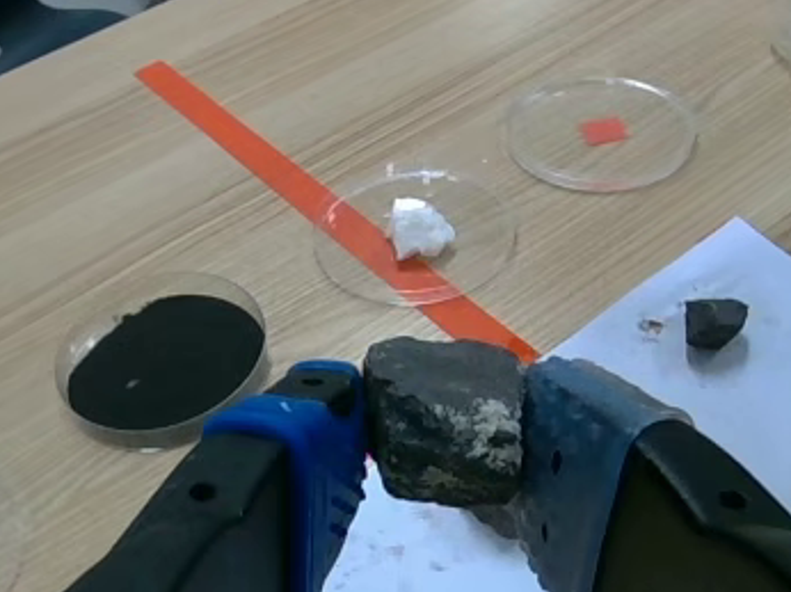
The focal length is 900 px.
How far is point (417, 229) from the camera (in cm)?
38.6
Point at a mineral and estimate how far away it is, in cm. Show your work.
Pixel: (442, 412)
Endpoints: (367, 420), (522, 425)
Size in the image = √((522 − 367)² + (425 − 420)²) = 155 px
True size ≈ 2.4 cm
Depth = focal length × true size ÷ size in the image = 900 × 2.4 ÷ 155 = 13.9 cm
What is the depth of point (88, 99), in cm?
50.5
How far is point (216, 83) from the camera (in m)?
0.503
